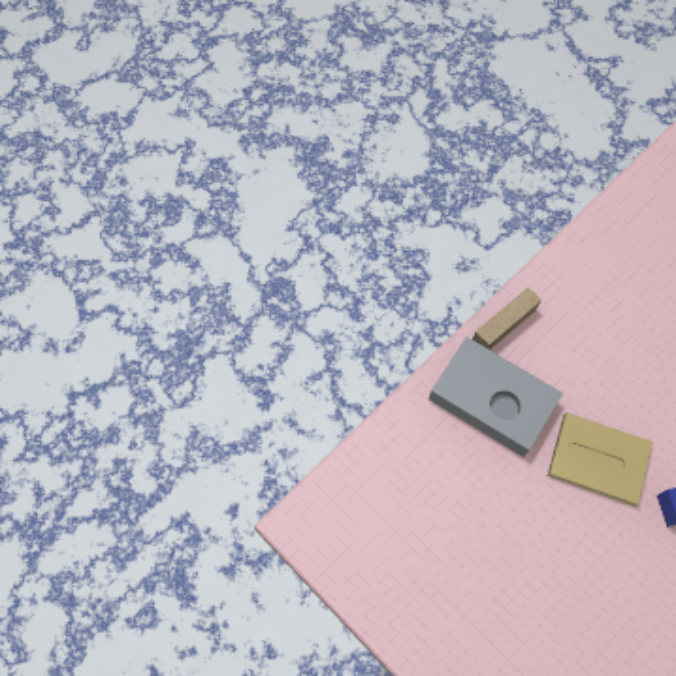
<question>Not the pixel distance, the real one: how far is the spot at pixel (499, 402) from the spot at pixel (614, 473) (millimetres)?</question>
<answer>128 millimeters</answer>
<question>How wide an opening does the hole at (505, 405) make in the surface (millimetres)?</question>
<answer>30 millimeters</answer>
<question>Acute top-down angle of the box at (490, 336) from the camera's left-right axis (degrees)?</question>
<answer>41 degrees</answer>
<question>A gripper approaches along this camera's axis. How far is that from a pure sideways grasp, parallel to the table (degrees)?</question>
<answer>68 degrees</answer>
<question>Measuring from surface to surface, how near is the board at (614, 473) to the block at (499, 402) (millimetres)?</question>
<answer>13 millimeters</answer>
